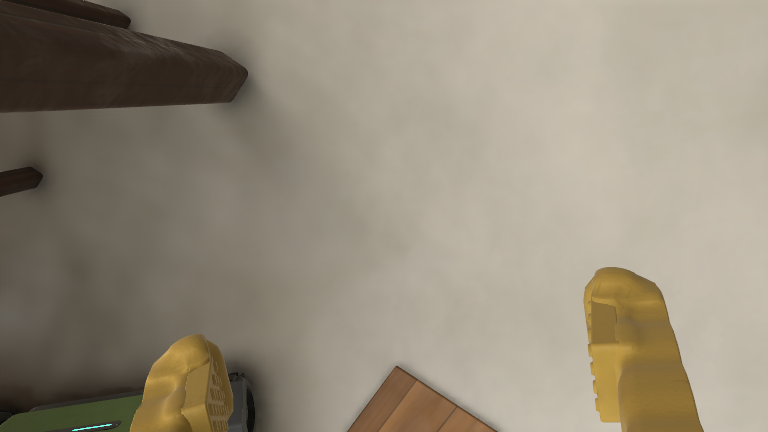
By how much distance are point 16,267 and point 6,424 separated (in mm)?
242

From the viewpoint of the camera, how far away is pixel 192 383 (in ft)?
0.479

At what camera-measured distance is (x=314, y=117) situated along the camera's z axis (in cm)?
93.4

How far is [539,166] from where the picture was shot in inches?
36.81

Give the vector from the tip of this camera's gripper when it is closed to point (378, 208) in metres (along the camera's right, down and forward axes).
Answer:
(-0.014, -0.046, 0.787)

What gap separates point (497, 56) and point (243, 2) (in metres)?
0.380

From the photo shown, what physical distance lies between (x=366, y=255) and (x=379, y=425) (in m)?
0.287

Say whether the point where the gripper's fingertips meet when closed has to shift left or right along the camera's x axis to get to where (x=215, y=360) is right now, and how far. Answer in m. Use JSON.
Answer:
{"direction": "left", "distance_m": 0.050}

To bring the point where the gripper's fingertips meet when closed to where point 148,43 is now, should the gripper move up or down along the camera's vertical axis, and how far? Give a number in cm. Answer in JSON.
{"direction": "up", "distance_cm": 20.5}

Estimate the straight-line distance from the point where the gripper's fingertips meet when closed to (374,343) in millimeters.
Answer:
848

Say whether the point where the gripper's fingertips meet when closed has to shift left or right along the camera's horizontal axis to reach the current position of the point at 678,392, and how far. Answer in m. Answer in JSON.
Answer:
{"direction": "right", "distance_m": 0.045}

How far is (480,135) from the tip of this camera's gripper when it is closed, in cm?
78.8

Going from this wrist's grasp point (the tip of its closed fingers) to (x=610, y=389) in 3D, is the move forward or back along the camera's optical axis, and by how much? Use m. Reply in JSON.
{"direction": "back", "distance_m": 0.042}

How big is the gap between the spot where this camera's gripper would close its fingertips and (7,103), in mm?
357

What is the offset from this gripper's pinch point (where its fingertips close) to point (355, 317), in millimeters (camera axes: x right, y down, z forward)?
(-51, 128, 823)

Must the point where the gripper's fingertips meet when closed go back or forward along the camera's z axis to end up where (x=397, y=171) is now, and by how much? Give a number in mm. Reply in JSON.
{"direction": "forward", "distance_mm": 775}

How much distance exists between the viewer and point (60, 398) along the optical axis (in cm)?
104.0

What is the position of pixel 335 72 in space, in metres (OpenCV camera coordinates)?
(-0.072, -0.213, 0.920)

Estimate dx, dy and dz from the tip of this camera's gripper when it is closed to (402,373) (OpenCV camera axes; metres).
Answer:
(0.025, 0.220, 0.830)

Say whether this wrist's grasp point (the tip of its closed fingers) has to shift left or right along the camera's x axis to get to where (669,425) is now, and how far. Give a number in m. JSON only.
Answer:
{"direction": "right", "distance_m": 0.040}
